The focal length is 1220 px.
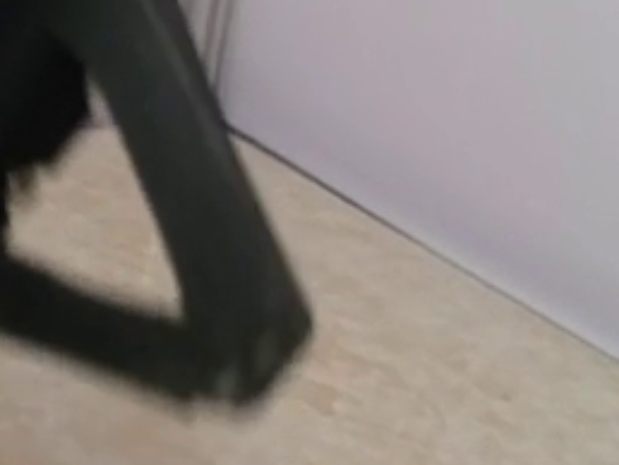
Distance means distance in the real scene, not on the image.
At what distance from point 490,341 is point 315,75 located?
29.1 centimetres

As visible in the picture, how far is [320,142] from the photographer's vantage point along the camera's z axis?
937 millimetres

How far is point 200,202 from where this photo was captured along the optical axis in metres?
0.144

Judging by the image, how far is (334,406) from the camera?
0.637 metres

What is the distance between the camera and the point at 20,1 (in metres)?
0.167

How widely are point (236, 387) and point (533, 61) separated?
0.678 m

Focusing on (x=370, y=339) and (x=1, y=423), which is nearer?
(x=1, y=423)

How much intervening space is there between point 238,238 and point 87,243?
2.018ft

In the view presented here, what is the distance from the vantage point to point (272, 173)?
2.938 feet

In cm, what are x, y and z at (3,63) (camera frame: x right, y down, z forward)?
(-4.2, -2.4, 16.6)

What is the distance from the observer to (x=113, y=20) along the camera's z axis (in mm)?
158

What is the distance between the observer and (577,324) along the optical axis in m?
0.802

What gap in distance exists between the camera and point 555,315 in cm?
81.2

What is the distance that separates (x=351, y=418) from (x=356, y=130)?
1.077 ft

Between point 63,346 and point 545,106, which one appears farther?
point 545,106

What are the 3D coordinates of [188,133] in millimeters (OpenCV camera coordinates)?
(-15, -12, 148)

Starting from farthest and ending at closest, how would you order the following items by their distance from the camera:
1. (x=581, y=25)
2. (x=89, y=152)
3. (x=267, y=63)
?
1. (x=267, y=63)
2. (x=89, y=152)
3. (x=581, y=25)

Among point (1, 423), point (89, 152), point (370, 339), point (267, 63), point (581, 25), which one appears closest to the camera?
point (1, 423)

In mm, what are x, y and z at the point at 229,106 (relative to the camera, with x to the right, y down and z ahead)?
(-66, -104, 1007)

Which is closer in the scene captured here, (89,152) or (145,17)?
(145,17)

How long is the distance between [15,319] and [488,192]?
69.6cm

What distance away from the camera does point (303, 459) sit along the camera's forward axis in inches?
23.19

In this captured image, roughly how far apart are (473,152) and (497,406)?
0.738ft
